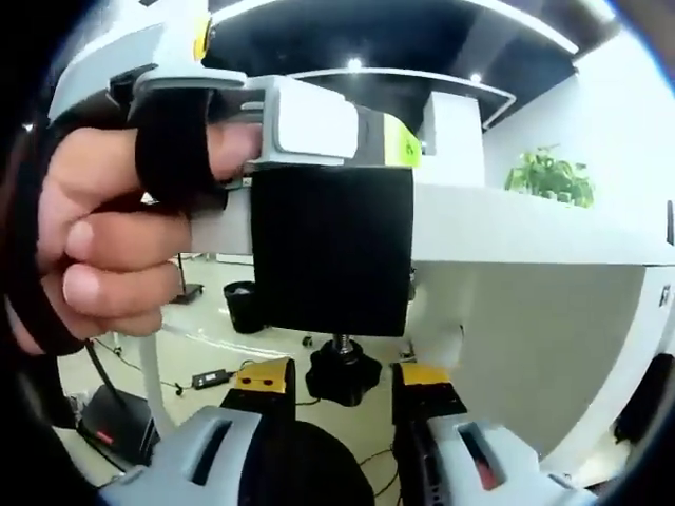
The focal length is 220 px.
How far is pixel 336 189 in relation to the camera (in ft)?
0.200

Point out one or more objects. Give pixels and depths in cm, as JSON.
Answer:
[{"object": "black clamp fixture", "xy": [333, 252], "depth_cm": 6.4}, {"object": "black screw knob", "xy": [343, 374], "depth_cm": 9.0}]

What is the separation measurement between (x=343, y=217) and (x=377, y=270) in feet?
0.059

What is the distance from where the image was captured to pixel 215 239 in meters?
0.072

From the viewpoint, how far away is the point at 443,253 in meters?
0.064

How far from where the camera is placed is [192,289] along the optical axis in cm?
173.7

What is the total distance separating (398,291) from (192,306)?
201.0cm

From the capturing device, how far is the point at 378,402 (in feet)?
2.560

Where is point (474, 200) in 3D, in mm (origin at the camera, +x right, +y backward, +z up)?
(39, -60, 16)

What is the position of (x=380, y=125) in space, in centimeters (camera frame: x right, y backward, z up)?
(1.4, -8.1, 5.3)

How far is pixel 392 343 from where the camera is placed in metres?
1.198

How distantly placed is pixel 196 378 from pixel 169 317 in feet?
2.771

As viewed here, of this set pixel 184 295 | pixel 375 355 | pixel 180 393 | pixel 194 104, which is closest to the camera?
pixel 194 104

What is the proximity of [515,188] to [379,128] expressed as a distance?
0.929 metres

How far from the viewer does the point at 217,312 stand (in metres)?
1.478

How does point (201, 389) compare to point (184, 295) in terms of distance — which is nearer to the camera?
point (201, 389)

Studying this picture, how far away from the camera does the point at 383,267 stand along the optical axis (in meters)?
0.064

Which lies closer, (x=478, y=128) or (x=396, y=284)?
(x=396, y=284)
